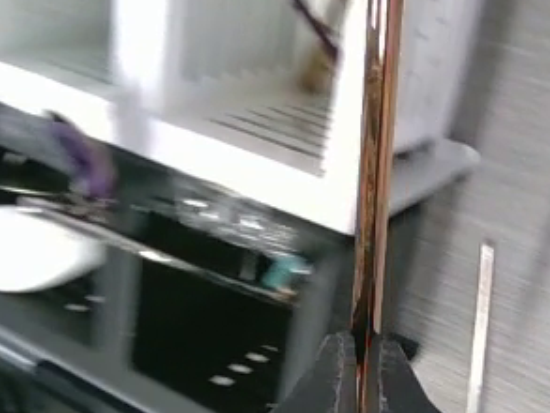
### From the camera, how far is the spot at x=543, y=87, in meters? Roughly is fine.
0.32 m.

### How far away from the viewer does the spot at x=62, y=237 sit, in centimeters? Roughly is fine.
35 cm.

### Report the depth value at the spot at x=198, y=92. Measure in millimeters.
290 mm.

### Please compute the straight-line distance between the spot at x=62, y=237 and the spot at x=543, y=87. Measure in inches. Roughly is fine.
9 in.

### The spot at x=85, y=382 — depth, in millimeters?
555 mm.

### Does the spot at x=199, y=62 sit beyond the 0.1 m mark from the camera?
Yes.

